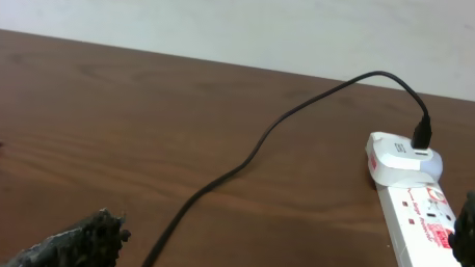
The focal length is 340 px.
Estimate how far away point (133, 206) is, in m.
0.310
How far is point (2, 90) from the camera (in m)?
0.451
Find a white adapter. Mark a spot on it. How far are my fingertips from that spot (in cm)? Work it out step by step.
Where the fingertips would meet: at (277, 241), depth ~ 9.5 cm
White adapter: at (401, 155), depth ~ 33.4 cm
Ahead = object depth - fingertip depth = 33.4 - 9.5 = 23.9 cm
Right of the fingertips ~ 12.2 cm
Down from the fingertips ~ 0.2 cm
Straight-line distance = sqrt(ahead**2 + right**2 + down**2) = sqrt(23.9**2 + 12.2**2 + 0.2**2) = 26.8 cm
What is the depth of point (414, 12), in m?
0.556
